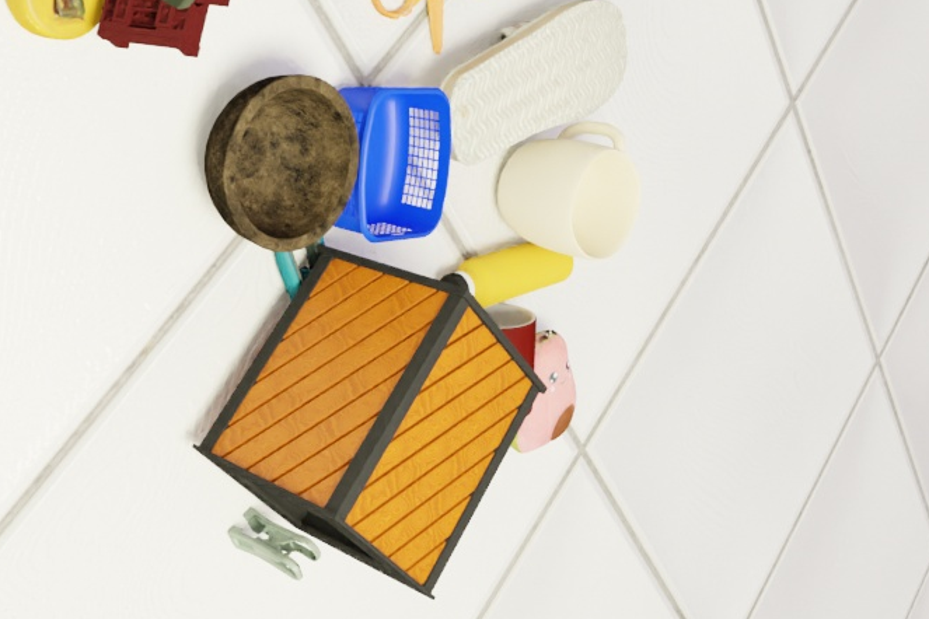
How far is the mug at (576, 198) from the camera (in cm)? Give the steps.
Opposite edges: (495, 190), (640, 190)
Actual span ~ 12.4 cm
Apparent span = 640 - 495 = 145 px
Focal length ~ 1290 px
Depth = focal length * actual span / apparent span = 1290 * 12.4 / 145 = 110.3 cm
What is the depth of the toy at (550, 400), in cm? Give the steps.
Opposite edges: (551, 330), (524, 453)
Actual span ~ 11.4 cm
Apparent span = sqrt((551 - 524)**2 + (453 - 330)**2) = 126 px
Depth = focal length * actual span / apparent span = 1290 * 11.4 / 126 = 116.7 cm
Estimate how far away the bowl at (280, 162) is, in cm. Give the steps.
Opposite edges: (280, 75), (280, 251)
Actual span ~ 12.1 cm
Apparent span = 251 - 75 = 176 px
Depth = focal length * actual span / apparent span = 1290 * 12.1 / 176 = 88.7 cm
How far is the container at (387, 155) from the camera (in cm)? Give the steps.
Opposite edges: (392, 87), (392, 241)
Actual span ~ 11.5 cm
Apparent span = 241 - 87 = 154 px
Depth = focal length * actual span / apparent span = 1290 * 11.5 / 154 = 96.3 cm
